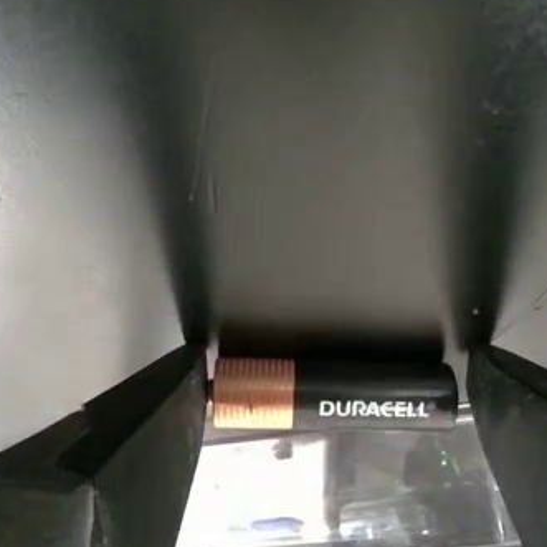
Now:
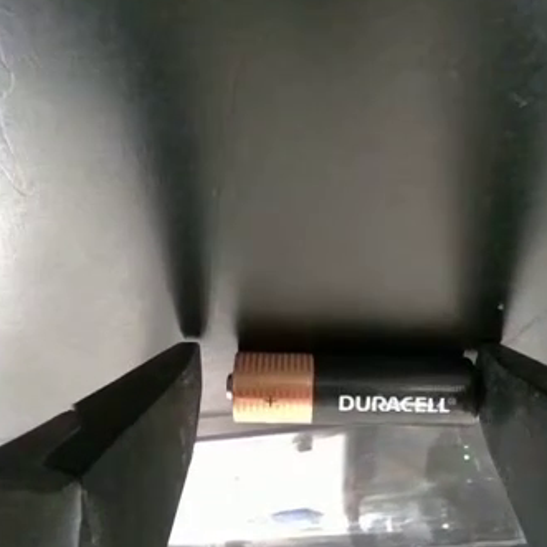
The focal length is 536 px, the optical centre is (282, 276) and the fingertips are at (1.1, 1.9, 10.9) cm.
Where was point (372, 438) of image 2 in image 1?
[352, 444]
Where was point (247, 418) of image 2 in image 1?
[227, 424]
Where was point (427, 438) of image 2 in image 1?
[405, 443]
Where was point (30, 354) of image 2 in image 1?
[7, 361]
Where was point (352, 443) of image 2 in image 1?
[333, 449]
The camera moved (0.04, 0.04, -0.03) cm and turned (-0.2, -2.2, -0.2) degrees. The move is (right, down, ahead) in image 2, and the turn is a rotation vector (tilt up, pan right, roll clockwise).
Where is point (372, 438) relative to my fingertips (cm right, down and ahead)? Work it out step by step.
Match in image 1: (352, 444)
Lens distortion: small
With the camera's turn undone = (352, 444) rotated by (0.2, 2.2, 0.2) degrees = (372, 443)
Shift in y = 443 − 438 = 5 px, too small to triangulate
Depth by eye ≈ 14.9 cm
Right of the camera = (x − centre x) × depth ÷ focal length = (372 − 282) × 14.9 ÷ 536 = 2.5 cm
Down from the camera = (y − centre y) × depth ÷ focal length = (438 − 276) × 14.9 ÷ 536 = 4.5 cm
From the fingertips = (right, down, depth) − fingertips = (2.5, 4.5, 14.9) − (1.1, 1.9, 10.9) = (1.4, 2.6, 4.0) cm
Between the fingers? no
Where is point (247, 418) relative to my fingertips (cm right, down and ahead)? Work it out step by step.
Match in image 1: (227, 424)
Lens distortion: small
With the camera's turn undone = (227, 424) rotated by (0.2, 2.2, 0.2) degrees = (247, 421)
Shift in y = 421 − 418 = 3 px, too small to triangulate
Depth by eye ≈ 10.9 cm
Right of the camera = (x − centre x) × depth ÷ focal length = (247 − 282) × 10.9 ÷ 536 = -0.7 cm
Down from the camera = (y − centre y) × depth ÷ focal length = (418 − 276) × 10.9 ÷ 536 = 2.9 cm
From the fingertips = (right, down, depth) − fingertips = (-0.7, 2.9, 10.9) − (1.1, 1.9, 10.9) = (-1.8, 1.0, 0.0) cm
Between the fingers? yes
